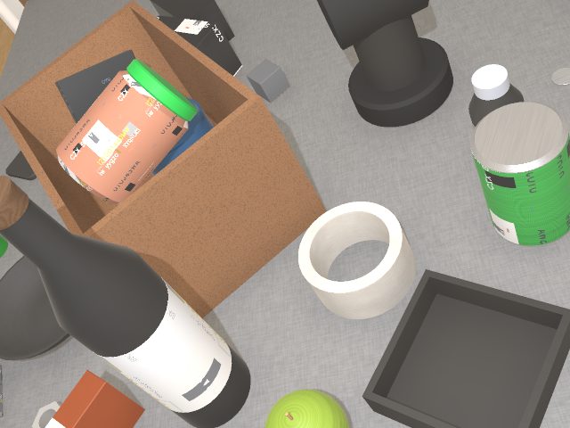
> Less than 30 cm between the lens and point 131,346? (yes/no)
No.
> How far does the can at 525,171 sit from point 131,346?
32.2 cm.
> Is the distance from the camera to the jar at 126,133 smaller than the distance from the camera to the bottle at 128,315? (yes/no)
No.
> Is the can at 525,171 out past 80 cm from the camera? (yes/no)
No.
